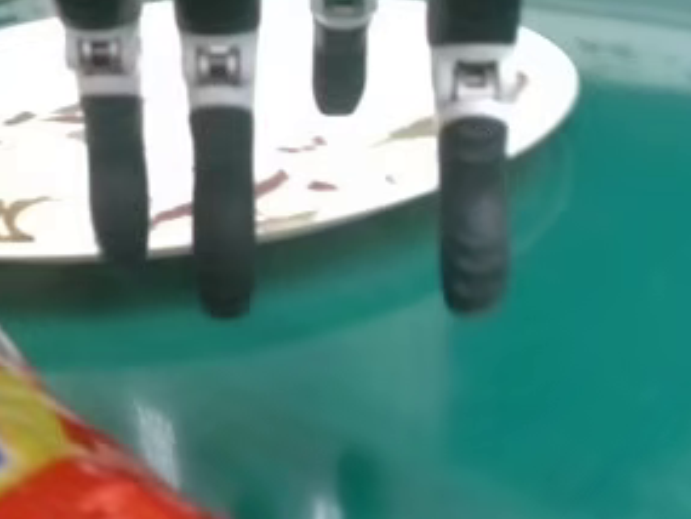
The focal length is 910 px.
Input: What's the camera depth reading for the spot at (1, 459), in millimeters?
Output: 87 mm
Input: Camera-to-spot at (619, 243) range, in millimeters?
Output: 233 mm
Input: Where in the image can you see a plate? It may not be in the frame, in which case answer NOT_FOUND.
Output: (18, 54)
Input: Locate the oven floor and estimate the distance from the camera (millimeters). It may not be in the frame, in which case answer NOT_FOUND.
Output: NOT_FOUND
